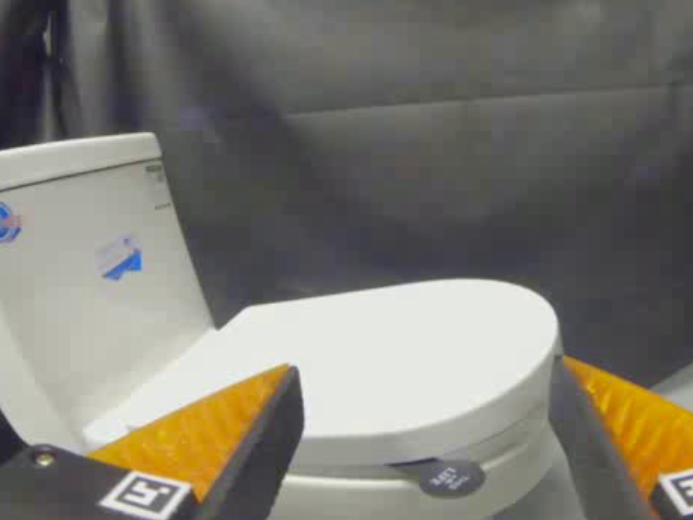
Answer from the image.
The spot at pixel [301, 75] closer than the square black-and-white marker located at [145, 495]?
No.
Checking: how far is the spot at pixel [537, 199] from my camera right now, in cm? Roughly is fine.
72 cm.
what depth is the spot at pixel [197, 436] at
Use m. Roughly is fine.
0.12 m.
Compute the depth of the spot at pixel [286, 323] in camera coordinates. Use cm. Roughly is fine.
51 cm.
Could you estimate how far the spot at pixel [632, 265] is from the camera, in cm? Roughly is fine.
72 cm.
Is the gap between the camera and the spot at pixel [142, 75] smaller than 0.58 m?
No.
